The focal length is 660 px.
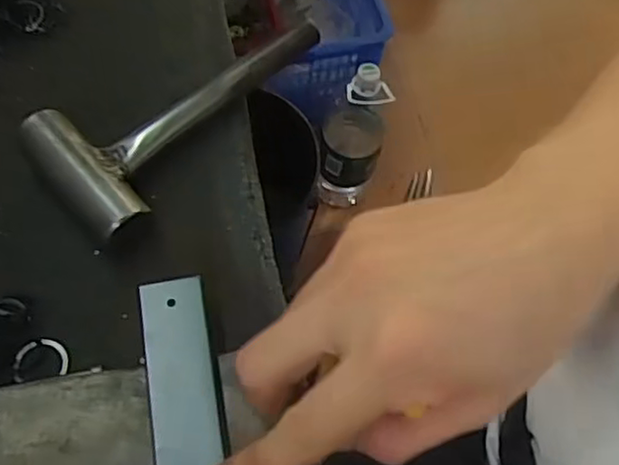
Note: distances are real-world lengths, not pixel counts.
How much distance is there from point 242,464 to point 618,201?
17.2cm

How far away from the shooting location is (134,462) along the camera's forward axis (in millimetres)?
279

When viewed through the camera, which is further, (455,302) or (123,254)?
(123,254)

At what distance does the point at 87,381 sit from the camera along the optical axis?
0.957 ft

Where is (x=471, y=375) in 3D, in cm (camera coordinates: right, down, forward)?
(5.5, 4.8, 22.5)

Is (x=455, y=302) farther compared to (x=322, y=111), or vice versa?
(x=322, y=111)

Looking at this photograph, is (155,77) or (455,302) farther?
(155,77)

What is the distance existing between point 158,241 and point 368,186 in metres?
0.876

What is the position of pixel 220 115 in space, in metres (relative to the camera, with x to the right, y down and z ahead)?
(-0.049, -0.064, 0.366)

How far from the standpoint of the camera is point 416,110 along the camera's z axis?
122.9 cm

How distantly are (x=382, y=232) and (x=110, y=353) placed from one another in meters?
0.153

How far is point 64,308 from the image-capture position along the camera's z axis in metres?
0.325

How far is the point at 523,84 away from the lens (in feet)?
4.196

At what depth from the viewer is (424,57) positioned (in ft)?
4.206

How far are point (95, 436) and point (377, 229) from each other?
5.93 inches

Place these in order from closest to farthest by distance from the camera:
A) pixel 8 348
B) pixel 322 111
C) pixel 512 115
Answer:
pixel 8 348 → pixel 322 111 → pixel 512 115

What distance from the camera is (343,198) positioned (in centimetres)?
116.8

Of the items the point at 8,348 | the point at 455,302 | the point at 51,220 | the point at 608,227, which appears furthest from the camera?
the point at 51,220

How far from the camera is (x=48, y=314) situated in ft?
1.062

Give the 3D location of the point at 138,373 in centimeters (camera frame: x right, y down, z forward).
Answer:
(-7.6, 6.2, 29.4)

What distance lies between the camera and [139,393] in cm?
29.0

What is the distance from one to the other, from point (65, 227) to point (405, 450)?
208 millimetres
